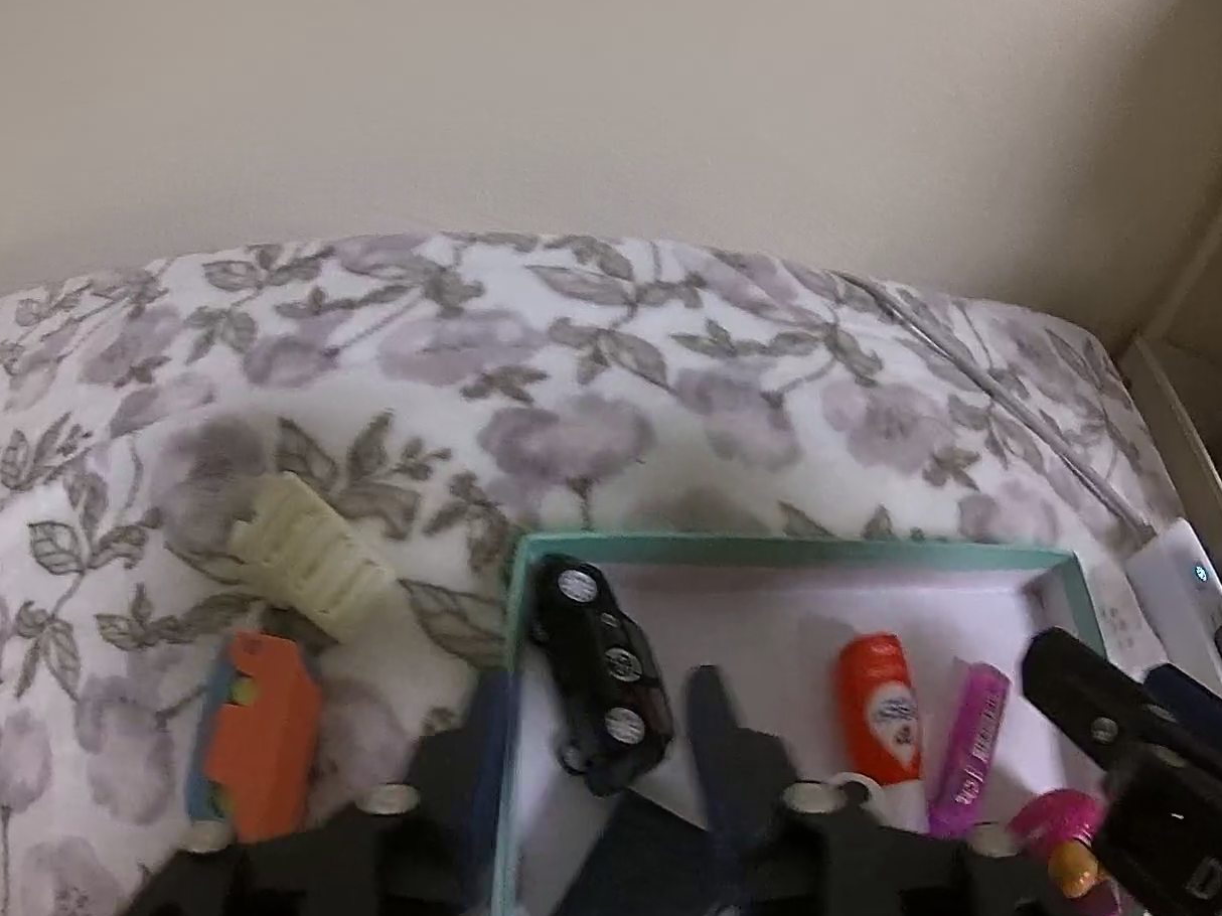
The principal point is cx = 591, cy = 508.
- The camera defines the axes x right, y down, z forward. What's the position of the cream ridged plastic clip relative to it in centimetres?
= (-8.8, 1.4, 17.8)
- Taking the camera as the origin, where is the orange-and-blue block toy? Express it as x, y, z in centimetres along x right, y down, z forward.
= (-10.5, 6.9, 16.3)
- Report the vector from the camera to the black toy car as three numbers in centimetres, with axes x right, y down, z forward.
= (0.3, 4.2, 17.0)
